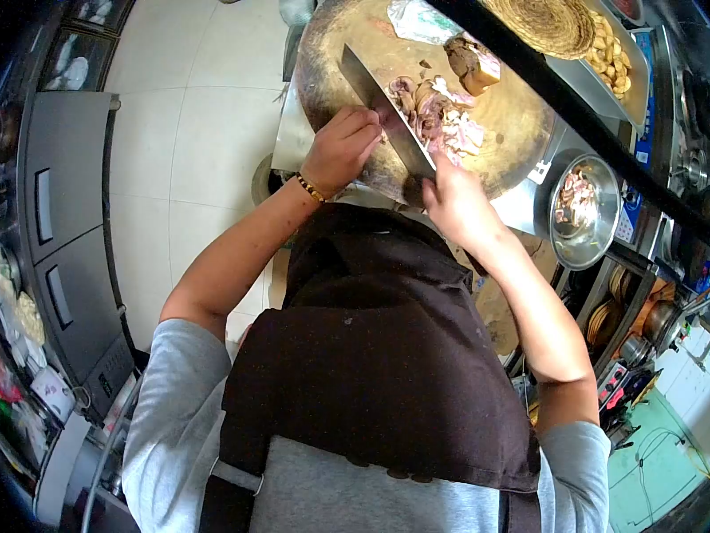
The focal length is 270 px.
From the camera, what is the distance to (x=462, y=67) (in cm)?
27.9

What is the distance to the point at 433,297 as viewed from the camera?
0.854ft

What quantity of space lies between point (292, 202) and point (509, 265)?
0.830 feet

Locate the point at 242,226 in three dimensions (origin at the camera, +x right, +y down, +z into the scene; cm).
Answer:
(-13.6, -4.8, 30.6)

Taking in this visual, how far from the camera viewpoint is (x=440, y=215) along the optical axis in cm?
26.2

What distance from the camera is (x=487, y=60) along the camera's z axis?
25.6cm

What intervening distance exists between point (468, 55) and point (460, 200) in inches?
8.88

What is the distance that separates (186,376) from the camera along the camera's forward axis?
19.2 cm

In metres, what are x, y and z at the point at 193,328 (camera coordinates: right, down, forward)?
(-0.165, 0.061, 0.237)

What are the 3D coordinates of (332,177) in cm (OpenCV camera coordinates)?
(-2.8, -10.6, 31.4)

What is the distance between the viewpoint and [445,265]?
330 mm

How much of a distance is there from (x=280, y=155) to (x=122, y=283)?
162.5 cm

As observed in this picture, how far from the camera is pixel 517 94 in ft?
1.012

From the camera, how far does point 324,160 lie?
0.302 meters

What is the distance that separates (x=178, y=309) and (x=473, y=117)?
46.4cm

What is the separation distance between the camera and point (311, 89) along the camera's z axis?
0.996ft

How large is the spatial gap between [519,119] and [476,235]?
260 mm
